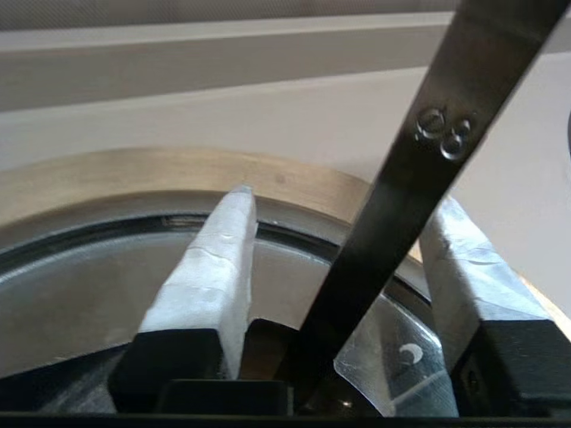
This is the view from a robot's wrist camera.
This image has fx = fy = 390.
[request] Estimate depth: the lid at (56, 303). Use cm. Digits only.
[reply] 14.2
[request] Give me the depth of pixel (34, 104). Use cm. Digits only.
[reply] 19.9
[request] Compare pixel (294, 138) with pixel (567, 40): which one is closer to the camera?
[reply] pixel (294, 138)
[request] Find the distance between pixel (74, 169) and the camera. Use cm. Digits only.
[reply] 17.0
